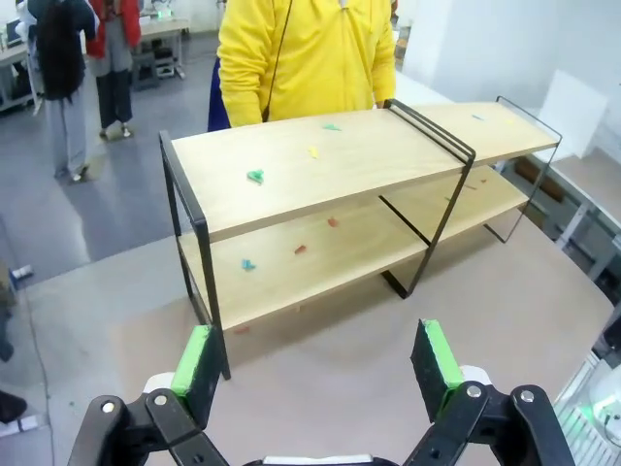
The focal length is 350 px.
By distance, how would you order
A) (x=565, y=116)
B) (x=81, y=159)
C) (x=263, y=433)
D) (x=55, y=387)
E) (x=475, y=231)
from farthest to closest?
(x=81, y=159), (x=565, y=116), (x=55, y=387), (x=475, y=231), (x=263, y=433)

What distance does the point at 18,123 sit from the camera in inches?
109.16

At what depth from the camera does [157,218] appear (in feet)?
6.530

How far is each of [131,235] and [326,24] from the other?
65.65 inches

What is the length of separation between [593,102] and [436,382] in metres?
2.221

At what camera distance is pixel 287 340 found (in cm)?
63.3

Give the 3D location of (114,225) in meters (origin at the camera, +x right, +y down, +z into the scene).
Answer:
(-1.182, -0.075, 1.906)

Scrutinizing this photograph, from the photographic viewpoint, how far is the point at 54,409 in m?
1.096

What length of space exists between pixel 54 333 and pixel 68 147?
140.6 centimetres

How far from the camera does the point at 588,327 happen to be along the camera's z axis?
708 millimetres

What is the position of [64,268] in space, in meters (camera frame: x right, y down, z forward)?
(-1.369, 0.168, 1.622)

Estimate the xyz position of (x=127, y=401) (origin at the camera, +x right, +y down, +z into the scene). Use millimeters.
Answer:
(-311, 278, 499)

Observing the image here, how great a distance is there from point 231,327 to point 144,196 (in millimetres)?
1969

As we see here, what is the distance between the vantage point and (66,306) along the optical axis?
4.801 ft

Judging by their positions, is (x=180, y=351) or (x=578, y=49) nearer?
(x=180, y=351)

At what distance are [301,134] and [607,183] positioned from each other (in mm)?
2029

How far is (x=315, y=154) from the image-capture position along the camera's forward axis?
45.4cm

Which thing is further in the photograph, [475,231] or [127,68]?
[127,68]

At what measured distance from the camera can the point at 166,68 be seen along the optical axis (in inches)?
143.76

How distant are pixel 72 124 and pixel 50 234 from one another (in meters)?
0.775

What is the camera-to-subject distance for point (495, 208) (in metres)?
0.739

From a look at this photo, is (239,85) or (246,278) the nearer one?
(246,278)

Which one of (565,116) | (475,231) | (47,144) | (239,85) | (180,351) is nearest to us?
(180,351)
